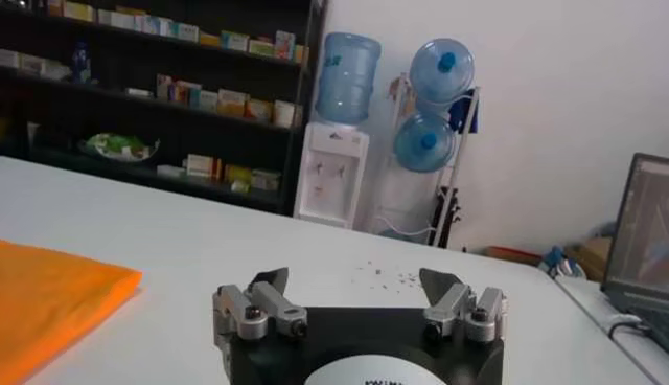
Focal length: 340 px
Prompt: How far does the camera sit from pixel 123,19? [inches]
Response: 65.4 in

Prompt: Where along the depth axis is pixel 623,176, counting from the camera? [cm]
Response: 188.0 cm

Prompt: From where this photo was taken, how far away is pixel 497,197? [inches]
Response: 77.7 in

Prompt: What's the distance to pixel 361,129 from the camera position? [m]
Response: 1.767 m

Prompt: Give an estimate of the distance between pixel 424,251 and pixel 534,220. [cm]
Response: 165.1 cm

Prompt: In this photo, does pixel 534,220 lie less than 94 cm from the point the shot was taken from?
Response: no

